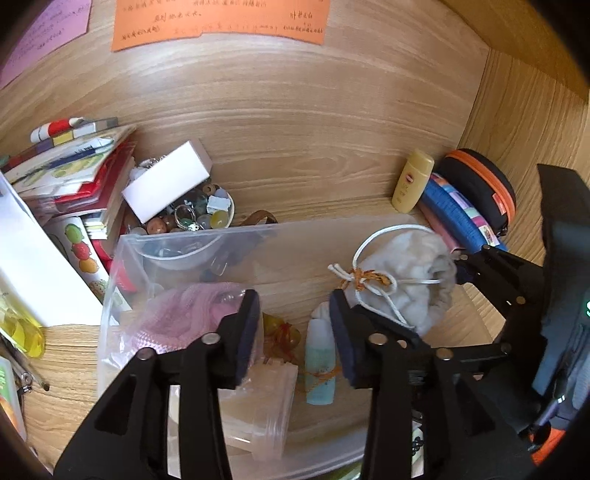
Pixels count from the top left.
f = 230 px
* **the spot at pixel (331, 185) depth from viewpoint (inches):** 12.3
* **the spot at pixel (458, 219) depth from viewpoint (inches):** 10.3
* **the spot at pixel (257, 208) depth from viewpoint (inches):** 11.4
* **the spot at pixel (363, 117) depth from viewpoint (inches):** 9.8
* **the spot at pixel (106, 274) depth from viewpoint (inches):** 5.4
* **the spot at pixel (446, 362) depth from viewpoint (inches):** 2.4
